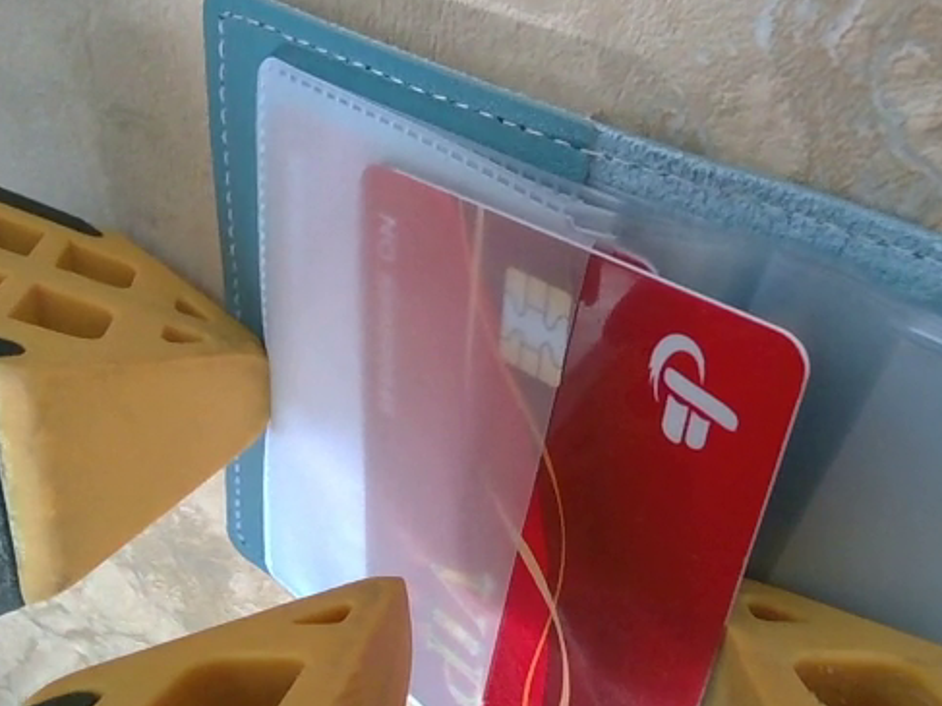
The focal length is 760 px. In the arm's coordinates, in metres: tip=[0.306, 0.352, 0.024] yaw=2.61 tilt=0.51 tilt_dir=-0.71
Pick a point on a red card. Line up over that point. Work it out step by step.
Red card: pixel (648, 515)
Where the gripper would land: (552, 610)
Offset right in the image ≈ 0.014 m
Offset up in the image ≈ 0.021 m
Image right, in the arm's axes = (cos(yaw), sin(yaw)) = (cos(2.61), sin(2.61)) = (-0.862, 0.507)
Image up, in the arm's axes = (-sin(yaw), cos(yaw)) = (-0.507, -0.862)
Move = offset right × image right + offset up × image up = 0.014 × (-0.862, 0.507) + 0.021 × (-0.507, -0.862) = (-0.023, -0.011) m
New position = tip + move = (0.306, 0.352) + (-0.023, -0.011) = (0.283, 0.341) m
Distance to move = √((-0.023)² + (-0.011)²) = 0.025 m
Lined up before moving (within 0.02 m)? 0.025 ≥ 0.02, so no
